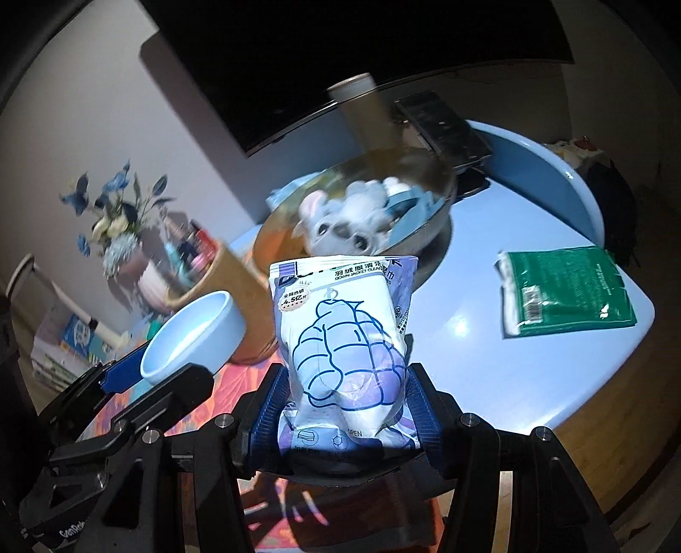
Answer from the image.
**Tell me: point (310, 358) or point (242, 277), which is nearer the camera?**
point (310, 358)

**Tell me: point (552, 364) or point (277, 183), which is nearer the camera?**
point (552, 364)

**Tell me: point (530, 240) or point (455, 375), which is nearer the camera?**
point (455, 375)

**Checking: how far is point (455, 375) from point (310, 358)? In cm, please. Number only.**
14

